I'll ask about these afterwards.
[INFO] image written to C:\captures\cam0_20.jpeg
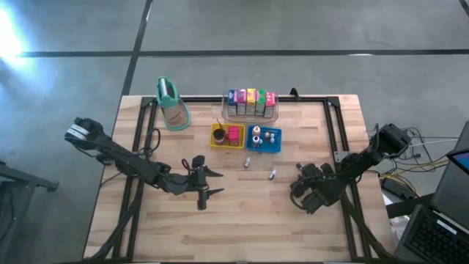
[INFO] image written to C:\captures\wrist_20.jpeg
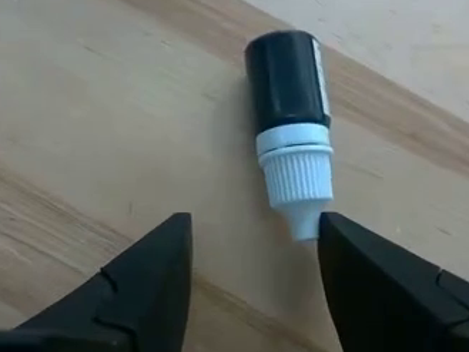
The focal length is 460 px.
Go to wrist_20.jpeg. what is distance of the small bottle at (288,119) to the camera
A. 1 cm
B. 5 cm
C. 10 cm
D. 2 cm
C
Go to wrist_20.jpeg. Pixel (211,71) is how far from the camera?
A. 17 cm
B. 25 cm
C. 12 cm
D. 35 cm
C
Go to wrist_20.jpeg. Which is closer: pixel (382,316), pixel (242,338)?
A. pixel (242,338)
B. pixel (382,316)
B
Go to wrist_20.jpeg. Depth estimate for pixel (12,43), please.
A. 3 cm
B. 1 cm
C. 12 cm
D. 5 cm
C
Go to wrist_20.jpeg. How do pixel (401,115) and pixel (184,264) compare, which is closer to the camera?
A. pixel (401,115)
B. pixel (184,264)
B
